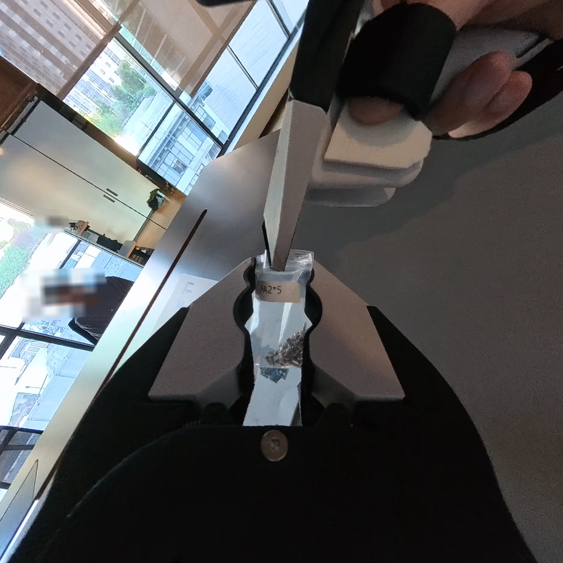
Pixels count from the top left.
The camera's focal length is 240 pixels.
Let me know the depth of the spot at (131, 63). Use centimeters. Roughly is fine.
Roughly 278 centimeters.

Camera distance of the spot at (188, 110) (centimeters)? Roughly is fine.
Estimated at 322 centimeters.

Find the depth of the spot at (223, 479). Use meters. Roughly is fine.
It's roughly 0.05 meters from the lens.

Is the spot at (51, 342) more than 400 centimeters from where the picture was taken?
No.

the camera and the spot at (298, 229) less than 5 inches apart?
No.

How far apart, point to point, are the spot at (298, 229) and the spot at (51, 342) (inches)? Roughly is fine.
I get 145 inches.

